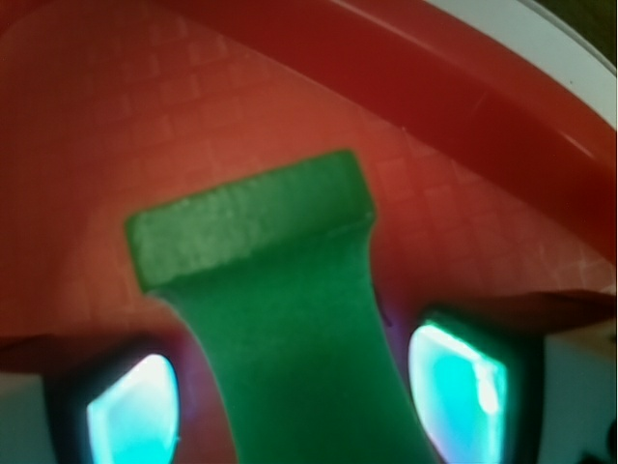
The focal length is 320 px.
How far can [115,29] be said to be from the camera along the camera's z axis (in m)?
0.090
